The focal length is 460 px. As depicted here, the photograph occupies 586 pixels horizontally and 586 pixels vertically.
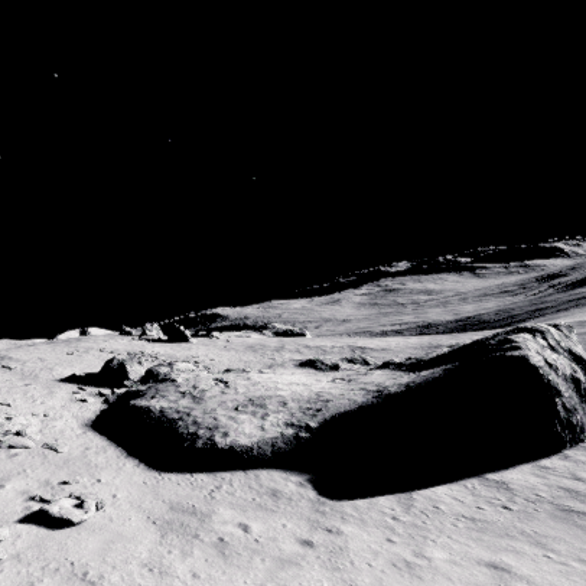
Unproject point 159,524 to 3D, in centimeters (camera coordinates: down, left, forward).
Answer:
(620, 357, 1181)

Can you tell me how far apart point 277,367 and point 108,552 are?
27888 mm

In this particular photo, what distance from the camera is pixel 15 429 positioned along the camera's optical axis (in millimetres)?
18074

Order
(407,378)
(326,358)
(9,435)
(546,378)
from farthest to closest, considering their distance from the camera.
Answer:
(326,358)
(407,378)
(546,378)
(9,435)

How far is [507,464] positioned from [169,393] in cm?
1592

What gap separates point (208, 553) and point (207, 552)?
8 cm

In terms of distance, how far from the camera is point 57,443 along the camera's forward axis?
57.8 feet

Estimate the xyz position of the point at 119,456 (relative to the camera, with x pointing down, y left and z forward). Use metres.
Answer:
(6.48, 6.83, 17.43)

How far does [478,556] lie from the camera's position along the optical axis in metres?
10.6

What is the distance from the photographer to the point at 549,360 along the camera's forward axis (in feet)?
70.6

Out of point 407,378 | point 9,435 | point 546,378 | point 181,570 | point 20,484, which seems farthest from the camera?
point 407,378

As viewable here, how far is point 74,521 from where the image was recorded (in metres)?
11.4

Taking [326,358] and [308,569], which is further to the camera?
[326,358]

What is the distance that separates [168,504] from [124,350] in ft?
130

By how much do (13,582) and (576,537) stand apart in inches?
509

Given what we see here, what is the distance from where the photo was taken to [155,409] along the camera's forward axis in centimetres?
2137

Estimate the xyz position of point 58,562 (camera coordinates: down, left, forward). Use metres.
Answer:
(5.90, 5.12, 9.54)

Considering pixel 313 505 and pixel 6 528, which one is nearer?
pixel 6 528

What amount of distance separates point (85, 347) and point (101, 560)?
1759 inches

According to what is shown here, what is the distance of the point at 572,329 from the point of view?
91.2ft

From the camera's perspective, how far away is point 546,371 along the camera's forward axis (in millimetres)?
20833

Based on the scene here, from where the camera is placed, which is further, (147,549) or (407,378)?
(407,378)

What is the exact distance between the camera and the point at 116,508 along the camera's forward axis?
501 inches
